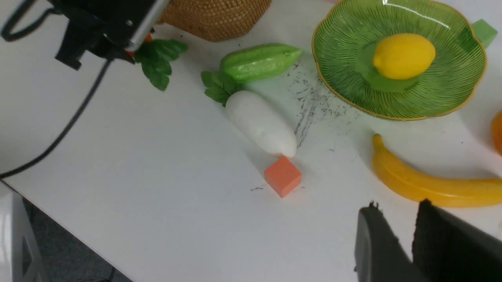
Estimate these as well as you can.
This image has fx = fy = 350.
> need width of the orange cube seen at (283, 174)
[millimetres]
41 millimetres
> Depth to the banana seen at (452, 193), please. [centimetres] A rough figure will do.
44 centimetres
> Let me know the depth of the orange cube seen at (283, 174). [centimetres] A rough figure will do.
46 centimetres
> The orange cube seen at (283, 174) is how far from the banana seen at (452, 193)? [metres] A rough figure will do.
0.21 metres
